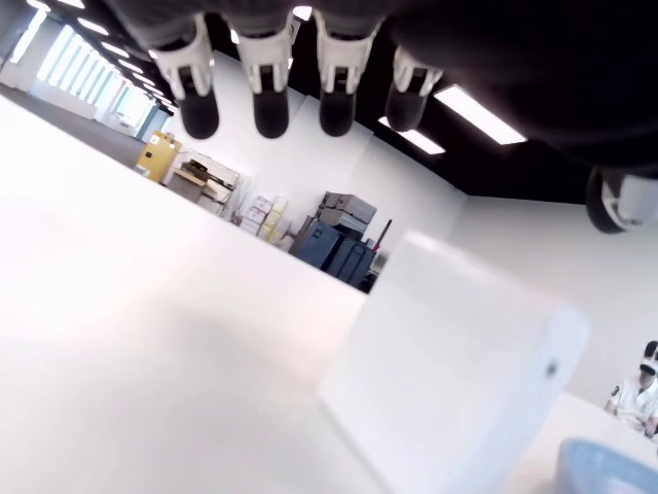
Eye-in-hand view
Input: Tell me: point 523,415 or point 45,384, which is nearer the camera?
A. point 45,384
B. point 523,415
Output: A. point 45,384
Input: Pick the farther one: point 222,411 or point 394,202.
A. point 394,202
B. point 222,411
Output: A. point 394,202
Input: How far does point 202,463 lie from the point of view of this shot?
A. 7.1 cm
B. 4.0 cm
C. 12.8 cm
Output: A. 7.1 cm
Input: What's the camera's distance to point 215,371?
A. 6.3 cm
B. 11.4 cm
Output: B. 11.4 cm
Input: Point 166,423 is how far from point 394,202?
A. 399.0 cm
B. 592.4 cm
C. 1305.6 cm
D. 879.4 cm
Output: B. 592.4 cm
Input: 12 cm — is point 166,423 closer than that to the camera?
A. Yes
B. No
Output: A. Yes
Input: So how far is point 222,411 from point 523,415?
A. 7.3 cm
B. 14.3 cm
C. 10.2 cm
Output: A. 7.3 cm
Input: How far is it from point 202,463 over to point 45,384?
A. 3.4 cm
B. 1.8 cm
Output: A. 3.4 cm
